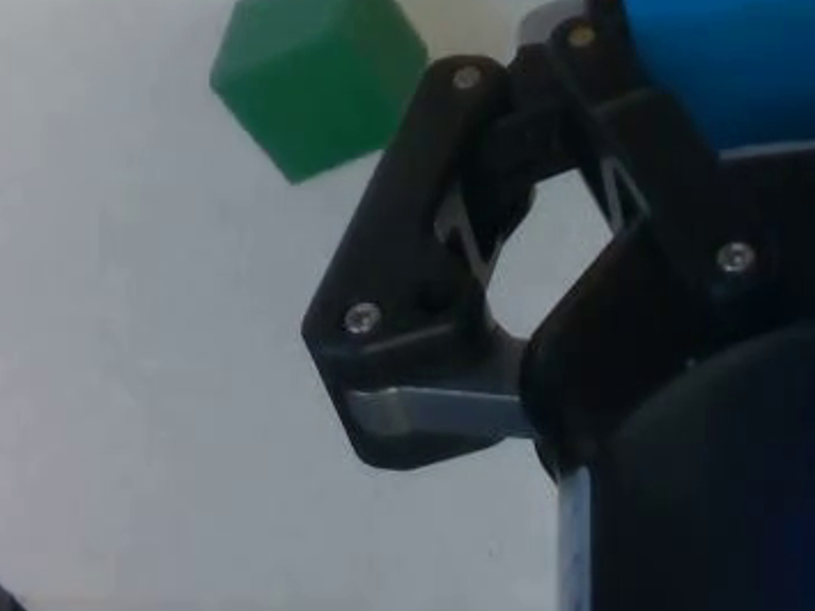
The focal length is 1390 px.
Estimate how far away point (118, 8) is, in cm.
49.2
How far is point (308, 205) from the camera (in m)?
0.55
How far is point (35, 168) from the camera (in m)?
0.54
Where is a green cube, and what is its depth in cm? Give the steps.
Position in the image: (320, 60)
Opposite edges: (240, 120), (400, 12)
Span in pixels = sqrt((400 - 240)**2 + (120 - 12)**2) = 193 px
Real span ~ 6.7 cm
Distance from the camera = focal length * real span / span in pixels = 1390 * 6.7 / 193 = 48.3 cm
